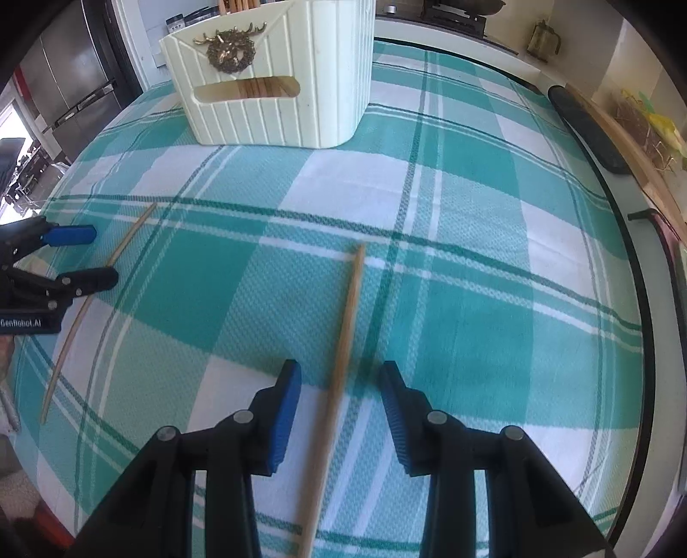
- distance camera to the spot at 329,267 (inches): 5.8
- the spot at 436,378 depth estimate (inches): 4.8
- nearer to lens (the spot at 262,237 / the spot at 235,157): spot at 262,237
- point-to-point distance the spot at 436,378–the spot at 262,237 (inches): 5.0
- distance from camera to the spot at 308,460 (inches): 4.3
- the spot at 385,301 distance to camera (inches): 5.5
